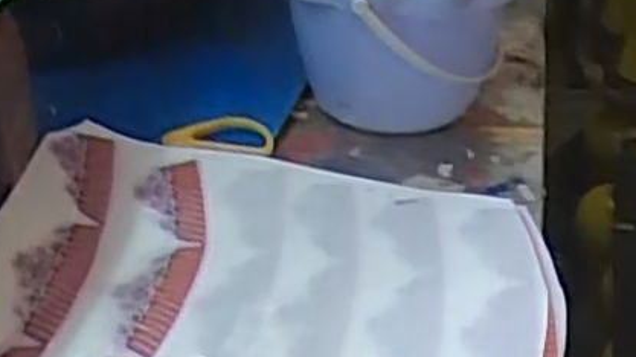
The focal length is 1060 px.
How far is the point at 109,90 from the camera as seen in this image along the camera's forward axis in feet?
2.133

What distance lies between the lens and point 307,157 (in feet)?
2.012

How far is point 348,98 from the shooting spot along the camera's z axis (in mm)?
632

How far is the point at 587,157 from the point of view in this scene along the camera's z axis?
125.3 centimetres

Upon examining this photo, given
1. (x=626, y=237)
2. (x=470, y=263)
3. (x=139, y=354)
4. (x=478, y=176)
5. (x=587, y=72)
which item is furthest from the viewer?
(x=587, y=72)

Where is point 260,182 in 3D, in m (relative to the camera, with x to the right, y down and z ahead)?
(-0.031, 0.002, 0.582)

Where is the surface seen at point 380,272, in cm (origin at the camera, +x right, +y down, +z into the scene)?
(3.1, 4.7, 53.2)

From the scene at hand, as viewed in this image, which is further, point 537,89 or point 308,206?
point 537,89

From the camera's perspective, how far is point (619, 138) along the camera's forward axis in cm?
126.1

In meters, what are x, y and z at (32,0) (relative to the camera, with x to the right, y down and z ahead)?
(-0.160, -0.100, 0.613)

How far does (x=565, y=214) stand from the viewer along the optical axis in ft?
4.207

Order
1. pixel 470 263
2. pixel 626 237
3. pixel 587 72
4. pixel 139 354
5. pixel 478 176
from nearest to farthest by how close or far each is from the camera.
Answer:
1. pixel 139 354
2. pixel 470 263
3. pixel 478 176
4. pixel 626 237
5. pixel 587 72

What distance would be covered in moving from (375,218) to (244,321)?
0.345 ft

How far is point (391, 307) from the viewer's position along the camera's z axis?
512mm

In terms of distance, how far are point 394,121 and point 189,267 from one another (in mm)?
171

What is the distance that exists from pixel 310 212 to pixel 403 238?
52 mm

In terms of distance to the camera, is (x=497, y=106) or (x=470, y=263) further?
(x=497, y=106)

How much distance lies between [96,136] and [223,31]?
0.128m

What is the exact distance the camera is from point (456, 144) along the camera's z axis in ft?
2.087

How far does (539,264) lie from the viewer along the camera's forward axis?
1.767 feet

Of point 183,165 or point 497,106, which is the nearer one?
point 183,165

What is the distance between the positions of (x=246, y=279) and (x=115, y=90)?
7.19 inches

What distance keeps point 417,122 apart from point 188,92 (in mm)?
144
